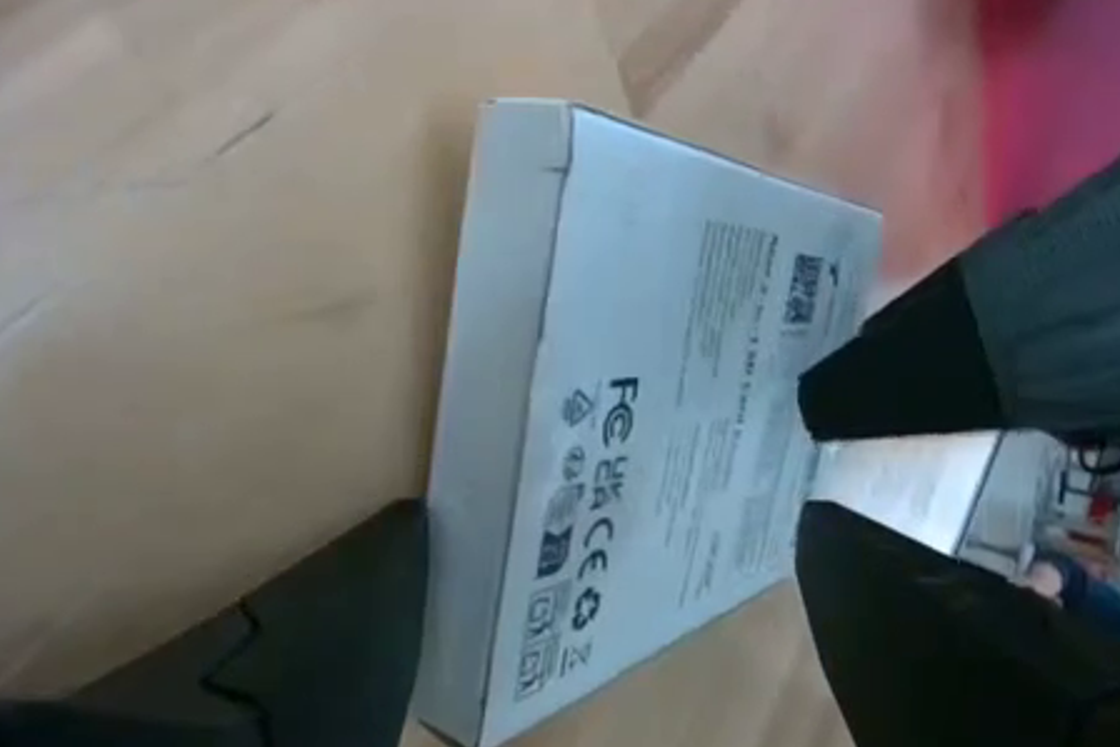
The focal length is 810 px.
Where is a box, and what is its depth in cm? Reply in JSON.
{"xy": [663, 278], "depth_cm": 9.5}
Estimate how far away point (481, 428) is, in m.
0.086
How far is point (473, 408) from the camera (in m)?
0.086
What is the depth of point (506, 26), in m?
0.092
